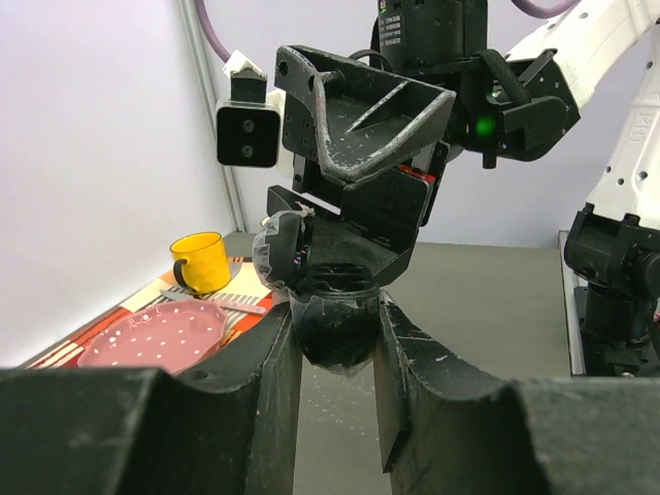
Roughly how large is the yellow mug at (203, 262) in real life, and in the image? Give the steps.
Actual size ≈ 9.1 cm
Edges: (173, 268), (227, 258)
Size in the image = √((227 - 173)² + (268 - 258)²) = 55 px
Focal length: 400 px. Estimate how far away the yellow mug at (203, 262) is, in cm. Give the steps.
Distance = focal length × actual size / size in the image = 400 × 9.1 / 55 = 66.2 cm
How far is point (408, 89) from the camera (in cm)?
18.2
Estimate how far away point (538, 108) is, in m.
0.271
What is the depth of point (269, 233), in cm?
15.0
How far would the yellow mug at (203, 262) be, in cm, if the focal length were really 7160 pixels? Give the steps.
Distance = focal length × actual size / size in the image = 7160 × 9.1 / 55 = 1184.7 cm
